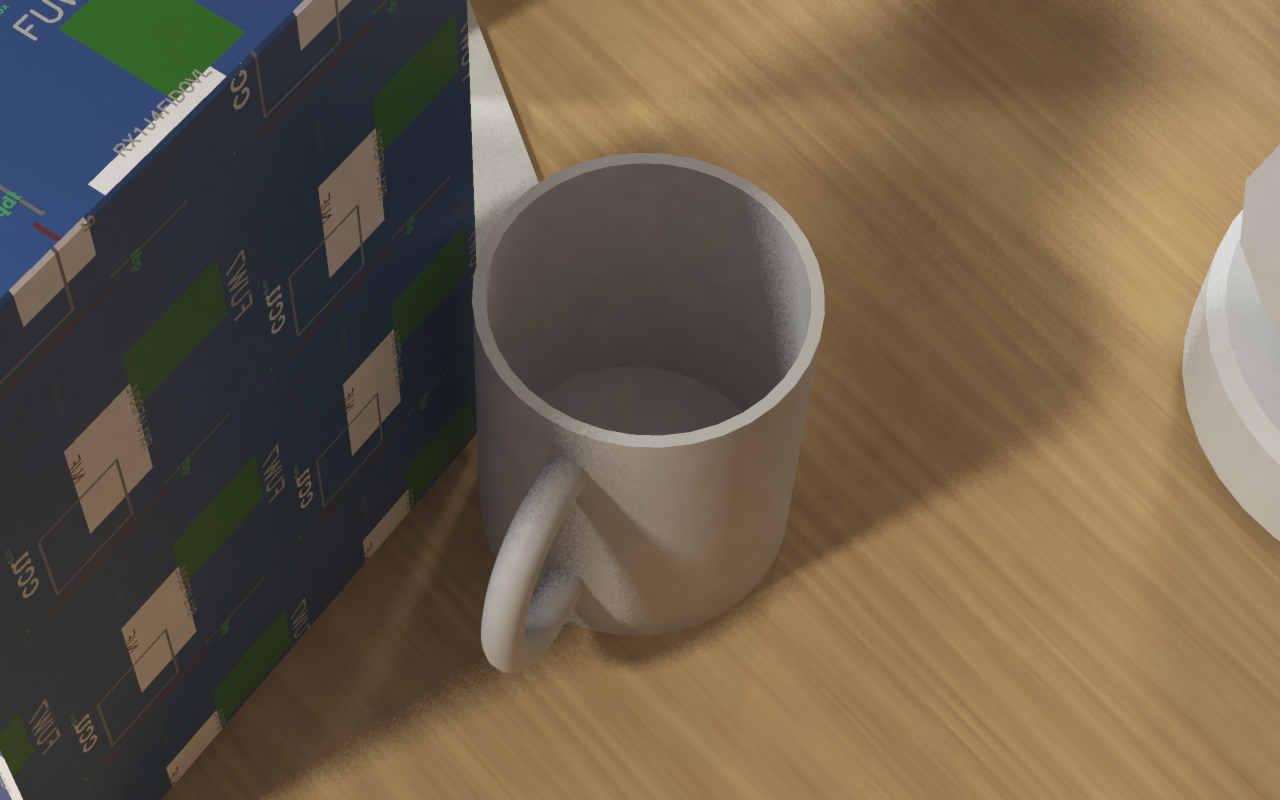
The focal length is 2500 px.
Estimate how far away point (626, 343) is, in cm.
64.2
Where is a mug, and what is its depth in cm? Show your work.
Location: (637, 349)
Edge pixels: (644, 153), (657, 633)
Size in the image = √((657 − 644)² + (633 − 153)²) = 480 px
Real size ≈ 12.0 cm
Depth = focal length × real size / size in the image = 2500 × 12.0 / 480 = 62.5 cm
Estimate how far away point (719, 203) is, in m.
0.582
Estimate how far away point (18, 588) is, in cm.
46.6
